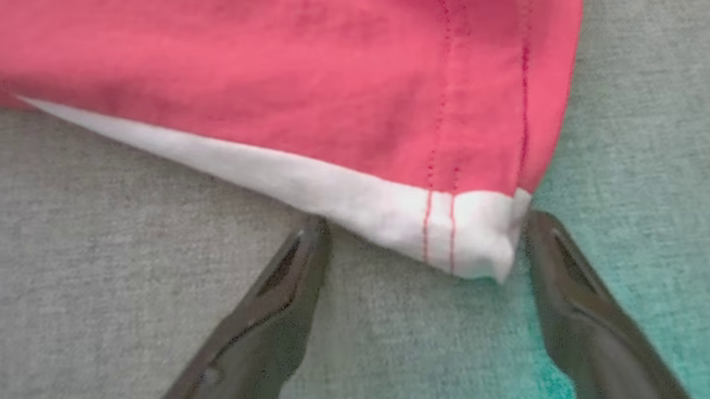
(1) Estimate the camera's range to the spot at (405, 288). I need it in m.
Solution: 0.10
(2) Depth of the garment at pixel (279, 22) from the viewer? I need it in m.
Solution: 0.12
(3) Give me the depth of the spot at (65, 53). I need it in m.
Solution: 0.12
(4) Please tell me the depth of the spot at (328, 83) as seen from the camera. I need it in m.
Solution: 0.12
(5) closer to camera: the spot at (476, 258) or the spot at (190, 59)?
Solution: spot at (476, 258)
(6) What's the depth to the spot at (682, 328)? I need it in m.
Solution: 0.09
